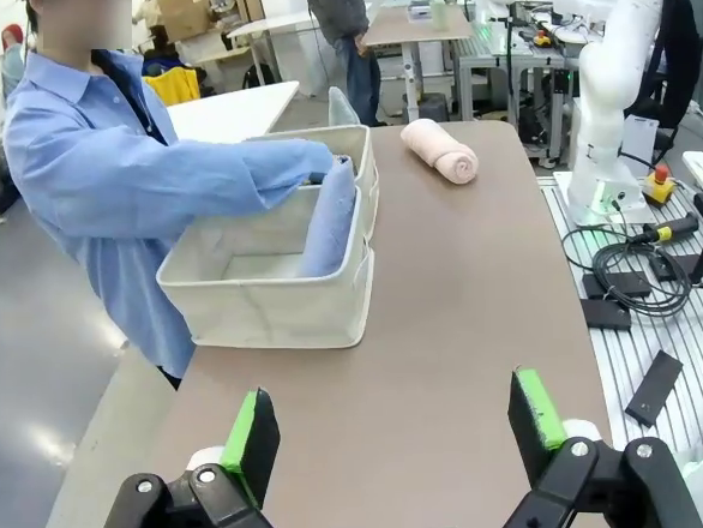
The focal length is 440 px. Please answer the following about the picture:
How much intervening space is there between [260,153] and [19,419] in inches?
81.14

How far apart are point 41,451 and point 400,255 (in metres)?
1.855

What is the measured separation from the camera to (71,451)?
1465 millimetres

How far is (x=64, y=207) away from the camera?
50.5 cm

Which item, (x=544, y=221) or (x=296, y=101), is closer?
(x=544, y=221)

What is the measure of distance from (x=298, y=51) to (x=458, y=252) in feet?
13.278

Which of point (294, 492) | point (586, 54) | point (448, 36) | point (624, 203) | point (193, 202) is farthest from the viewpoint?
point (448, 36)

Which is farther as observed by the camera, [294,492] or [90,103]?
[90,103]

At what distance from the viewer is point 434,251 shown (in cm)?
74.0

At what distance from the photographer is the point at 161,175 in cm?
51.9

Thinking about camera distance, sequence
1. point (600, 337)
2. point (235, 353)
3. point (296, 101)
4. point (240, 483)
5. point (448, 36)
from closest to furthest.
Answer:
1. point (240, 483)
2. point (235, 353)
3. point (600, 337)
4. point (448, 36)
5. point (296, 101)

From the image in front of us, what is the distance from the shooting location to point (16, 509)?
4.062 feet

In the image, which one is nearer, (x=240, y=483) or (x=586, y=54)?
(x=240, y=483)

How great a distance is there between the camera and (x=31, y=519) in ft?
3.971

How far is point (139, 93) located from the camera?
2.184 ft

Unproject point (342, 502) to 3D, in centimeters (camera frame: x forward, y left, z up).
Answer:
(44.7, 1.0, -27.3)

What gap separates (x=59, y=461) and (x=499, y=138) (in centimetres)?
204.1

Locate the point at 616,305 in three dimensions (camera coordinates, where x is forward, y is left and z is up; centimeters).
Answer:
(73.6, -51.5, -8.0)

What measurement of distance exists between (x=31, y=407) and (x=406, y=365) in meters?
2.073

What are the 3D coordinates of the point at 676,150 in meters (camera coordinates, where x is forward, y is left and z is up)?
(2.511, -2.414, 0.844)

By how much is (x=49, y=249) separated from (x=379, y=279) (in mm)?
3138

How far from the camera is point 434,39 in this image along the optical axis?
197.8 centimetres

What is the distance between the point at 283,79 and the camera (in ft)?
14.040
